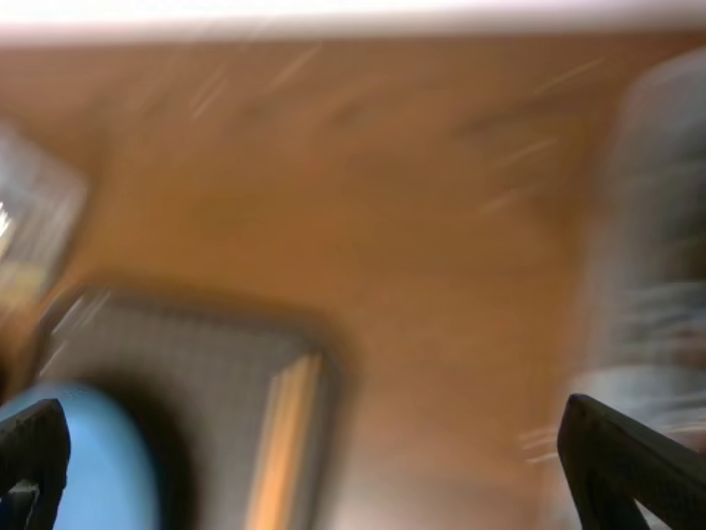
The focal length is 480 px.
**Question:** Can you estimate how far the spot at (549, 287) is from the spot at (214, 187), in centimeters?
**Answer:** About 29.1 centimeters.

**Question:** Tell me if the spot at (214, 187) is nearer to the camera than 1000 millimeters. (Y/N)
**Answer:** Y.

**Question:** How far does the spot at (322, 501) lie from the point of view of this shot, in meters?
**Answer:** About 0.330 meters.

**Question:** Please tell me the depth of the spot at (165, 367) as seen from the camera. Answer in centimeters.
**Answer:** About 38.9 centimeters.

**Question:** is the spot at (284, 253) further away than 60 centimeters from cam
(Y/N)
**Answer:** N.

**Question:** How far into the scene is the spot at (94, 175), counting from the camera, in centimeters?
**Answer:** About 47.8 centimeters.

